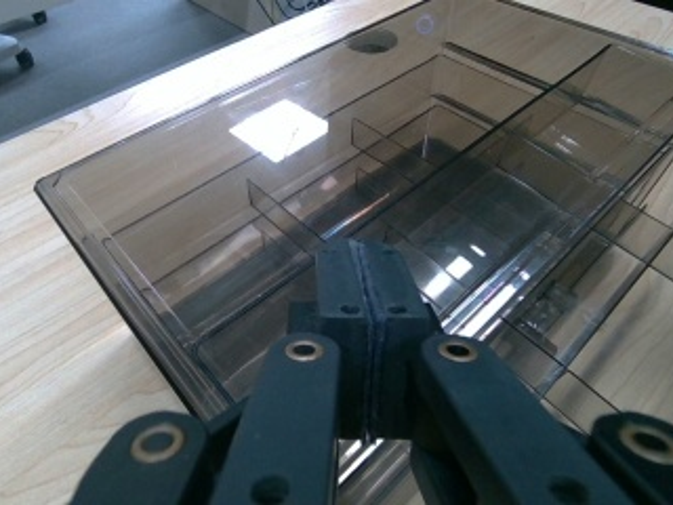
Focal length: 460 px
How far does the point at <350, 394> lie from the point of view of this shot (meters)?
0.083 meters.
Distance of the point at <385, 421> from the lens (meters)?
0.084 meters.
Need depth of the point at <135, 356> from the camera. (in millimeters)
213 millimeters.
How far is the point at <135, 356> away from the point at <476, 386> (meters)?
0.190 meters.
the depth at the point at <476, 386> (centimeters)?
6.5 centimeters.
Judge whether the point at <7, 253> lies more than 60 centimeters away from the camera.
No.
